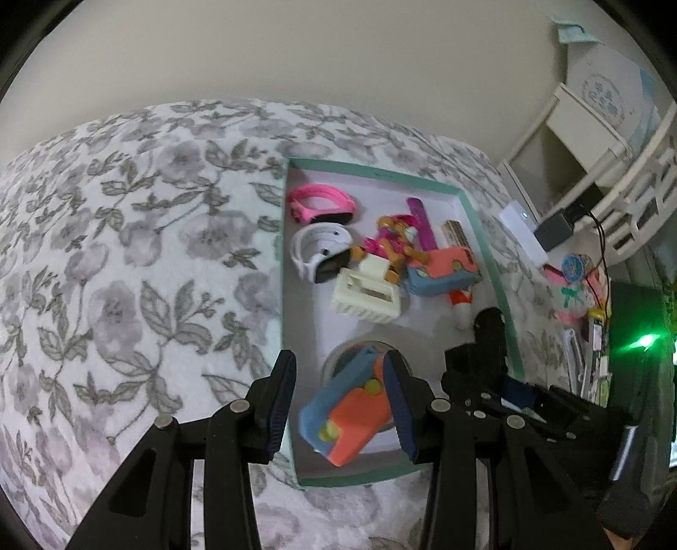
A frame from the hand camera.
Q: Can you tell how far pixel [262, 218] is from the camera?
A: 24.3 centimetres
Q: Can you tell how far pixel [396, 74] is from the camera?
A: 33.5 centimetres
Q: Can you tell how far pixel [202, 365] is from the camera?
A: 17.5 centimetres
